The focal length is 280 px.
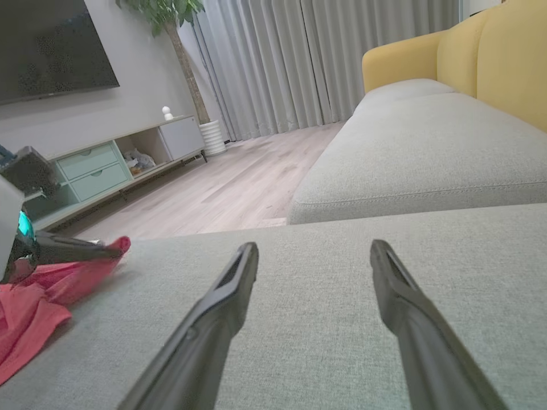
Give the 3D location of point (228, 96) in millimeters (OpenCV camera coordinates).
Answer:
(-566, -1403, 3873)

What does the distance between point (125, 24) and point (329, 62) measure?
6.702ft

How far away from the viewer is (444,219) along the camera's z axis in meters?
0.288

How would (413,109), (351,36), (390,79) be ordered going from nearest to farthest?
(413,109) < (390,79) < (351,36)

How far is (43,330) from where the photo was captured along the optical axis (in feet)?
0.903

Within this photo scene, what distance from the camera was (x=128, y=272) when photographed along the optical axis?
14.67 inches

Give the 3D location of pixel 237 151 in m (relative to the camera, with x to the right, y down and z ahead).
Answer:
(-0.391, -0.585, 3.257)

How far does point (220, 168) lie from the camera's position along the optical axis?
268.0 centimetres

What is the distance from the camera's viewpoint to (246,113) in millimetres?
3872

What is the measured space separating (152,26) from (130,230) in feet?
7.928

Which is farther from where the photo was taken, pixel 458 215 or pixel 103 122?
pixel 103 122

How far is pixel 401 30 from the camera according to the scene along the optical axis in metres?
2.868

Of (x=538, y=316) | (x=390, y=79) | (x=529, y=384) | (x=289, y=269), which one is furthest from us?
(x=390, y=79)

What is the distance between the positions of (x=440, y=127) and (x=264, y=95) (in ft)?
10.822

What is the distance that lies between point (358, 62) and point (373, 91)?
3.493 ft

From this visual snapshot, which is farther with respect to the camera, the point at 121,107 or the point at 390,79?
the point at 121,107

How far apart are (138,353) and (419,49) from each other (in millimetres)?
2685

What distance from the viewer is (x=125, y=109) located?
2771mm

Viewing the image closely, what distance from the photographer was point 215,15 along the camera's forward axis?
3526mm

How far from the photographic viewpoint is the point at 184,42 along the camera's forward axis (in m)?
3.569

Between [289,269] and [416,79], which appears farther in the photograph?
[416,79]

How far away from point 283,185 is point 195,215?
1.789ft

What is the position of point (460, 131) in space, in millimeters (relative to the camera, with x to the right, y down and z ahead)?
(415, -165, 588)
